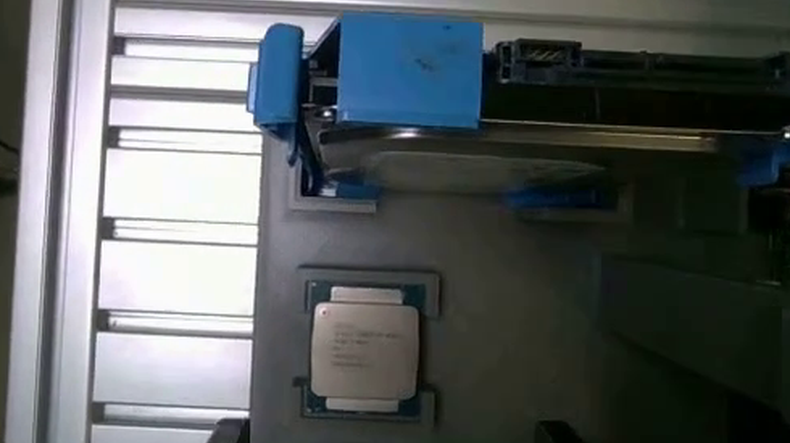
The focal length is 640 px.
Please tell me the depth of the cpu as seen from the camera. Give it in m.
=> 0.243 meters.
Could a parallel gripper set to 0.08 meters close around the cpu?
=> Yep.
